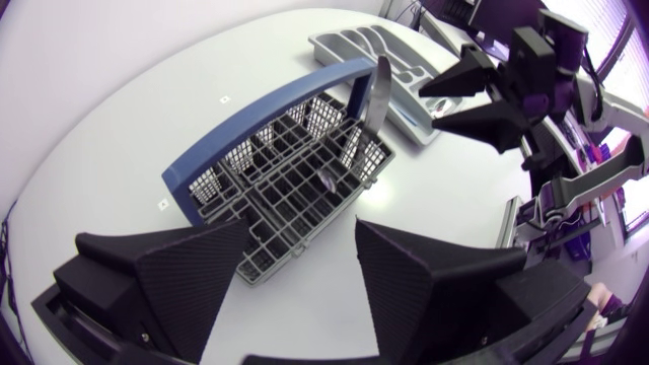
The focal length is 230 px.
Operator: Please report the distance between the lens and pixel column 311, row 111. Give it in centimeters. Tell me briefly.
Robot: Pixel column 311, row 111 is at a depth of 29 cm.
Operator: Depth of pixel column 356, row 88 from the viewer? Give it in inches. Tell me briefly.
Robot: From where the picture was taken, pixel column 356, row 88 is about 10 in away.
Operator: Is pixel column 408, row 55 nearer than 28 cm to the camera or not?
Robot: no
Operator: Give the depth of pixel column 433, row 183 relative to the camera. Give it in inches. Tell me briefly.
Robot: The camera sees pixel column 433, row 183 at a depth of 16 in.
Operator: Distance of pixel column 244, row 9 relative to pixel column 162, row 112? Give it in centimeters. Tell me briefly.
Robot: The estimated distance from pixel column 244, row 9 to pixel column 162, row 112 is 43 cm.
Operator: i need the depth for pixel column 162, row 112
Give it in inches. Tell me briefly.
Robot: The range from the camera to pixel column 162, row 112 is 15 in.
